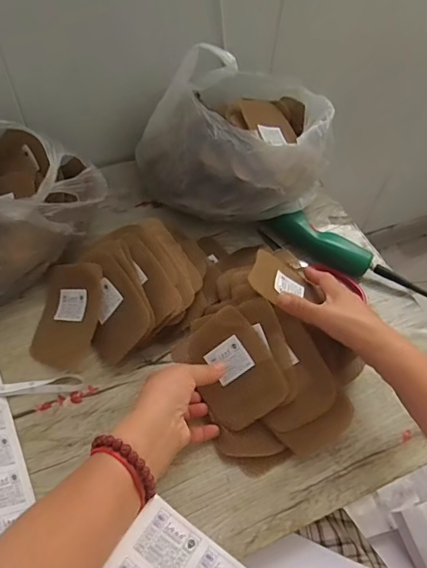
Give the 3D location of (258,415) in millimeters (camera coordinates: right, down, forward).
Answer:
(49, 141, 459)

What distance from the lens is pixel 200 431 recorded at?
0.461 meters

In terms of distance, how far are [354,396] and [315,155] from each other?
319 millimetres

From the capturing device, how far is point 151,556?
311 millimetres

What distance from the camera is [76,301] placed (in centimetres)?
53.9

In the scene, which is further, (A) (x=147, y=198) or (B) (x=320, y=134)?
(A) (x=147, y=198)

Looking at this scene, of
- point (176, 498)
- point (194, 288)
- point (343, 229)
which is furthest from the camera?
point (343, 229)

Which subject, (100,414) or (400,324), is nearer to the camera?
(100,414)

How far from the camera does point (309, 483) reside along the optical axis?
1.506 ft

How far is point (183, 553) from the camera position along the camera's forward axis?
31.3cm

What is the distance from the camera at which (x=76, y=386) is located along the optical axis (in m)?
0.504

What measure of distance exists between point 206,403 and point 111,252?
21.5cm

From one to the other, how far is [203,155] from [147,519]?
444mm

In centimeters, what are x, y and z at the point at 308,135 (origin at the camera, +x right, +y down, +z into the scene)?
(12.0, -18.8, 54.1)

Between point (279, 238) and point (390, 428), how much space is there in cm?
30.4

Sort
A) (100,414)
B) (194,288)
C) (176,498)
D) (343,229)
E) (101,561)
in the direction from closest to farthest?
(101,561), (176,498), (100,414), (194,288), (343,229)

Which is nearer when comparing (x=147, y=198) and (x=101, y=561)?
(x=101, y=561)

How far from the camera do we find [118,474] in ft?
1.029

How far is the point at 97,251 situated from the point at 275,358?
10.05 inches

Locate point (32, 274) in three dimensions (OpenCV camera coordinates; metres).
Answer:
(-0.239, -0.012, 0.566)

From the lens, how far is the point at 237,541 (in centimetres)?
42.1

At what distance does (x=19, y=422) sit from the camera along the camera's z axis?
477 millimetres

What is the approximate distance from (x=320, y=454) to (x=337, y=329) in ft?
0.483
